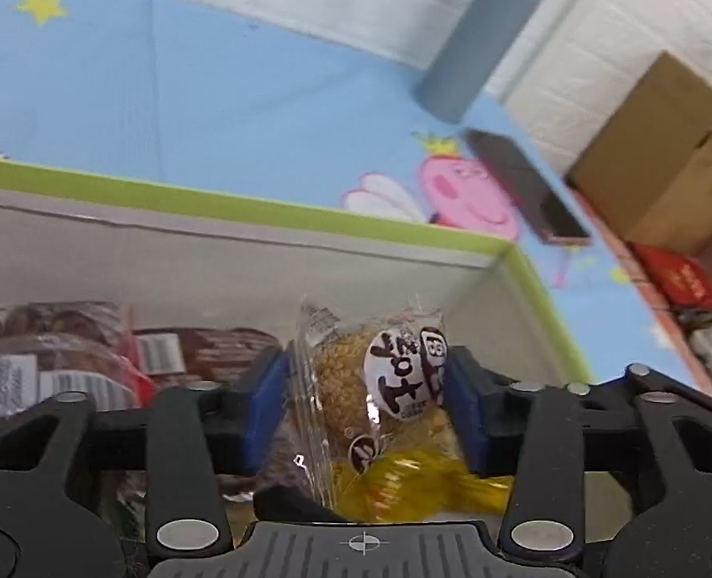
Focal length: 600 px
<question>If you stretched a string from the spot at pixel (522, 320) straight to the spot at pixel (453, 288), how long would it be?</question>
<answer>~0.044 meters</answer>
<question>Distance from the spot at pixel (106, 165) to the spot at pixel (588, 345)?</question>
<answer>~0.375 meters</answer>
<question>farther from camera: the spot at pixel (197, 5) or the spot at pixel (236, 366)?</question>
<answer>the spot at pixel (197, 5)</answer>
